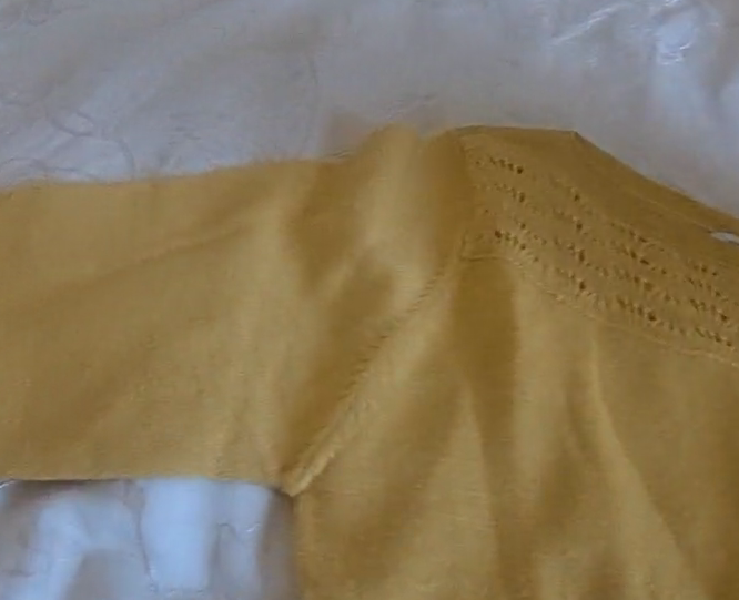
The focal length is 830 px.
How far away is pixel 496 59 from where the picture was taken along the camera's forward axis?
1.279ft

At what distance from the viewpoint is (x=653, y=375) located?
28.8 centimetres

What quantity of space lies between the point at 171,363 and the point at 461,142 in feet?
0.512

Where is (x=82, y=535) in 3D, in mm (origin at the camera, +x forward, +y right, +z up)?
(246, -92, -74)

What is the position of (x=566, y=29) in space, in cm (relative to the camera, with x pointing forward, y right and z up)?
(40.9, 10.2, 14.4)

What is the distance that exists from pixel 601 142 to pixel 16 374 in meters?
0.264

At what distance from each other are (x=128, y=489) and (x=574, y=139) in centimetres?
23.4

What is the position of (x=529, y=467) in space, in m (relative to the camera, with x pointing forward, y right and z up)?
(0.266, 0.053, -0.054)

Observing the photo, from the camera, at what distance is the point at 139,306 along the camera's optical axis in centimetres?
29.5

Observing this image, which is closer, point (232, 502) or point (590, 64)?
point (232, 502)

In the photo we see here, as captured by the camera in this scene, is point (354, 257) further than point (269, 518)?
Yes

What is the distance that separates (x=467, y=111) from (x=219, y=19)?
13.7cm

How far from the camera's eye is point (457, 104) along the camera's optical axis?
369mm

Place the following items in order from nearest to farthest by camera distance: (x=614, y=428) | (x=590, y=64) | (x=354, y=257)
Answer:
1. (x=614, y=428)
2. (x=354, y=257)
3. (x=590, y=64)

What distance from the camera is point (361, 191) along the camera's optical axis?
322 millimetres

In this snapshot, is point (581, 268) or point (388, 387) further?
point (581, 268)

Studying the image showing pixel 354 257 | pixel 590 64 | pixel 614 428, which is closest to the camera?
pixel 614 428

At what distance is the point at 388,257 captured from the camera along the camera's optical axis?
308 mm

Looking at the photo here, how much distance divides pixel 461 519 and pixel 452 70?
221 mm

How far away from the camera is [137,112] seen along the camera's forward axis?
1.175 feet

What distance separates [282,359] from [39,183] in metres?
0.136

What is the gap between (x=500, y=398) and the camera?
280 mm

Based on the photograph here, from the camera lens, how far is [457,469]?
265 mm
